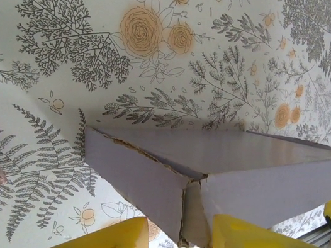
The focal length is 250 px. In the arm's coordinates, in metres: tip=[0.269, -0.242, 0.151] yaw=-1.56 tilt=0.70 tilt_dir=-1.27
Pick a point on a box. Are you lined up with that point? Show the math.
Box: at (237, 165)
Going straight down, the gripper lands at: (169, 218)
Gap right in the image ≈ 0.040 m
Gap up in the image ≈ 0.014 m
Image right, in the arm's axes = (cos(yaw), sin(yaw)) = (cos(-1.56), sin(-1.56)) = (0.011, -1.000)
Image up, in the arm's axes = (-sin(yaw), cos(yaw)) = (1.000, 0.011)
Move = gap right × image right + gap up × image up = 0.040 × (0.011, -1.000) + 0.014 × (1.000, 0.011) = (0.014, -0.040) m
Target = tip + move = (0.269, -0.242) + (0.014, -0.040) = (0.283, -0.282) m
Distance to move = √(0.014² + (-0.040)²) = 0.042 m
Lined up (within 0.02 m)? 0.042 ≥ 0.02, so no
